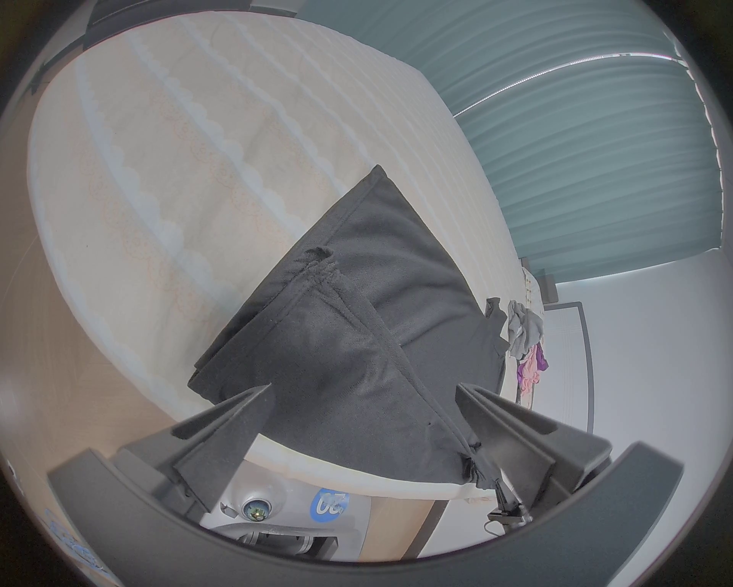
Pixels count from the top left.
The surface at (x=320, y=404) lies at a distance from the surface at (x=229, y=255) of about 12.7 cm.
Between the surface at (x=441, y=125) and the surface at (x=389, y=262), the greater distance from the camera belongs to the surface at (x=441, y=125).
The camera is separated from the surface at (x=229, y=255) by 11.7 cm.
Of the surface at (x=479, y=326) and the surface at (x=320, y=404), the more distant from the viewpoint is the surface at (x=479, y=326).
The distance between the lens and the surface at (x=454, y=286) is 31.6 cm.
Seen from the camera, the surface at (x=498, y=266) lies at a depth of 63.0 cm.
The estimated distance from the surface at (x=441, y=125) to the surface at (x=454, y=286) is 65.8 cm.
